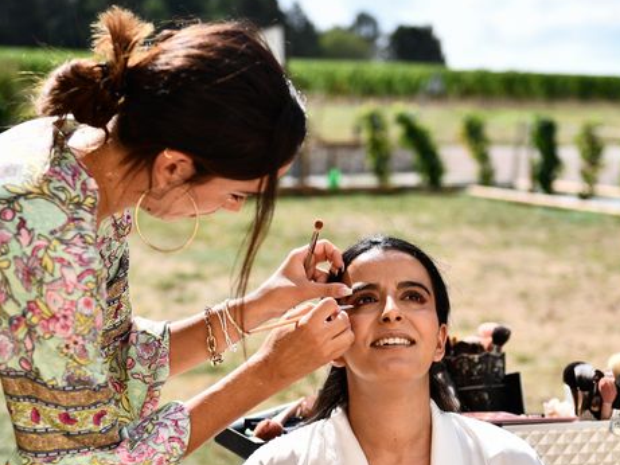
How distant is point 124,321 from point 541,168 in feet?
49.5

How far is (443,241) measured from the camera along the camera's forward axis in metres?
12.6

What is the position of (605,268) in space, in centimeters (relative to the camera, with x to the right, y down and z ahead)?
(295, 35, 1100)

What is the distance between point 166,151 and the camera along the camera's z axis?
189 centimetres

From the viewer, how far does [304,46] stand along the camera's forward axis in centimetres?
6991

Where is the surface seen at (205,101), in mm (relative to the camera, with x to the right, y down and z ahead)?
(-171, -214, 1824)

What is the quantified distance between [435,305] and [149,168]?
0.92 m

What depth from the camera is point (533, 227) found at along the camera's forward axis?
13.7 metres

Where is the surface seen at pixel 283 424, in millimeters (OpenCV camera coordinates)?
(-73, 519, 2998)

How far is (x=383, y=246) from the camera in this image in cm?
260

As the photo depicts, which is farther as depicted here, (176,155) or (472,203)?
(472,203)

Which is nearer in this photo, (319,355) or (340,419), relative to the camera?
(319,355)

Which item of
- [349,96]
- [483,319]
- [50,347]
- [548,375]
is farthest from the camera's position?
[349,96]

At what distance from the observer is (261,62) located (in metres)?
1.89

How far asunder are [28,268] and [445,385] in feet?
4.40

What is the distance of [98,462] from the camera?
1.88 m

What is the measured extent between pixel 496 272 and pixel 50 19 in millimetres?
37726

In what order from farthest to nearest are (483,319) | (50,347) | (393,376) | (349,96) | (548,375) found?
(349,96)
(483,319)
(548,375)
(393,376)
(50,347)

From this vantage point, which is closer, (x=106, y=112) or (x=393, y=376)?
(x=106, y=112)

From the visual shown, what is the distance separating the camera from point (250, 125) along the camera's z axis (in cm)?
185

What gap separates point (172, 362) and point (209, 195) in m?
0.68

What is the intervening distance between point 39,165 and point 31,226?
0.12m

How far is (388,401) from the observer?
8.20ft
